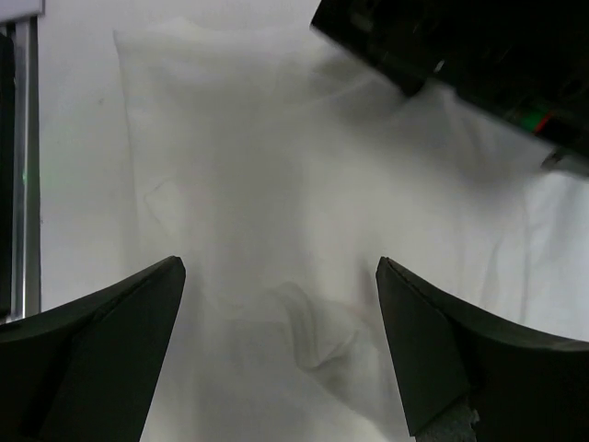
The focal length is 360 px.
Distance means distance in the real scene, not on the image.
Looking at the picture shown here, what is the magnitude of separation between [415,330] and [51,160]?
246 mm

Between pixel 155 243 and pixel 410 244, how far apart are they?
0.143 m

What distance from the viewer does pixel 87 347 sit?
0.267 feet

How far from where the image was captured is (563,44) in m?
0.086

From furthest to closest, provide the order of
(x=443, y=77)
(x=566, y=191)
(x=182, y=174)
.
(x=182, y=174) → (x=566, y=191) → (x=443, y=77)

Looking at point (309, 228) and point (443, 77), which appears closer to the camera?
point (443, 77)

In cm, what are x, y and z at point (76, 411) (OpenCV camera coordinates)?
(-4.8, 4.0, 7.8)

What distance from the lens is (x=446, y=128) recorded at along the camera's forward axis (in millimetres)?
192

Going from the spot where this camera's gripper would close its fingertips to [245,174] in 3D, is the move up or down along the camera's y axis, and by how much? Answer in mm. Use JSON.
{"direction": "up", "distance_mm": 47}

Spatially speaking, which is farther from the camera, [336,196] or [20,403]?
[336,196]

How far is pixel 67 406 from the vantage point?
0.244 feet

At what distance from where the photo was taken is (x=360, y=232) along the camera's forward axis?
7.51 inches

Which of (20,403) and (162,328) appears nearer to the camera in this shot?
(20,403)

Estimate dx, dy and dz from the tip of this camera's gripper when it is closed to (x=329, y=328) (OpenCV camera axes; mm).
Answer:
(24, 36, 35)

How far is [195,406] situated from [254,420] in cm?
3.3

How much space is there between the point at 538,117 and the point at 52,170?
0.861ft

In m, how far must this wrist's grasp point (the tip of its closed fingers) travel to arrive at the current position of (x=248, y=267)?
0.053

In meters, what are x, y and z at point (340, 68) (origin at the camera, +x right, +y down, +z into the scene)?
(0.027, -0.092, 0.209)

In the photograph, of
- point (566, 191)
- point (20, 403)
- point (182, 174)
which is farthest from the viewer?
point (182, 174)

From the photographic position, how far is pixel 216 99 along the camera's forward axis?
22.0 cm

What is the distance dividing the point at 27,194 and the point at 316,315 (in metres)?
0.203

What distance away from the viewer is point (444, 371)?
0.276ft

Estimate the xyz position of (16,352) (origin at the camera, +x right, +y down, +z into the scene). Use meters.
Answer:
(-0.047, 0.021, 0.060)

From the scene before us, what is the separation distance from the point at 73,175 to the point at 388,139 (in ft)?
0.646

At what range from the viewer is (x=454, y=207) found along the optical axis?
0.605 ft

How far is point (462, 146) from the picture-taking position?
18.9 centimetres

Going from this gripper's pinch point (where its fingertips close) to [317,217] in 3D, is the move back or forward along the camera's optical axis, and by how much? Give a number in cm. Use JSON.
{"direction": "forward", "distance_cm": 4.7}
